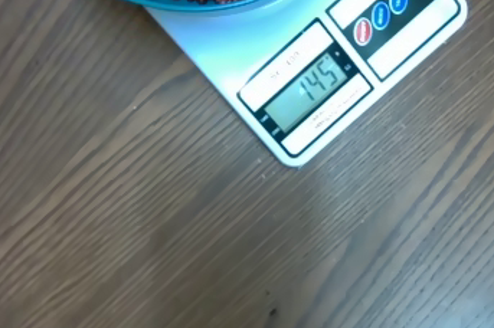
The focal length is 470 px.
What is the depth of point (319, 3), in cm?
27.9
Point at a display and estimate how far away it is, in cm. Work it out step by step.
Location: (304, 94)
Opposite edges: (273, 121), (338, 64)
Size in the image = sqrt((338 - 273)**2 + (121 - 64)**2) = 86 px
Real size ~ 5.3 cm
Distance = focal length * real size / size in the image = 470 * 5.3 / 86 = 29.0 cm
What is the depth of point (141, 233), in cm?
31.4
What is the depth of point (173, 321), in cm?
32.2
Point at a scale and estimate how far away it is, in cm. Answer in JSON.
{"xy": [307, 52], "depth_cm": 28.5}
